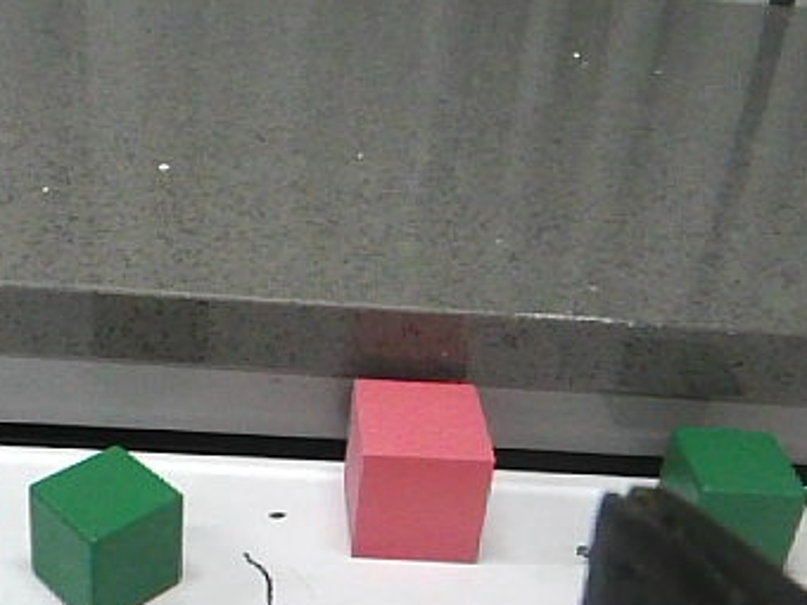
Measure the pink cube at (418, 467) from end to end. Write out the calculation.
Physical size ≈ 8.3 cm
Endpoints: (414, 559), (423, 384)
Apparent size = √((423 − 414)² + (559 − 384)²) = 175 px
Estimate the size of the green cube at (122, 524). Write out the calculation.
Physical size ≈ 7.6 cm
Endpoints: (36, 574), (178, 492)
Apparent size = √((178 − 36)² + (574 − 492)²) = 164 px
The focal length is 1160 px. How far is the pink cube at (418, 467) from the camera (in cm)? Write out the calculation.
Depth = focal length × physical size / apparent size = 1160 × 8.3 / 175 = 55.0 cm
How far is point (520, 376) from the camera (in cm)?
58.6
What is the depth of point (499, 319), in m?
0.57
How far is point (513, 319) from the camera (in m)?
0.57
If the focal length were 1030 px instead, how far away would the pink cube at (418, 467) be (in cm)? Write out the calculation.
Depth = focal length × physical size / apparent size = 1030 × 8.3 / 175 = 48.9 cm
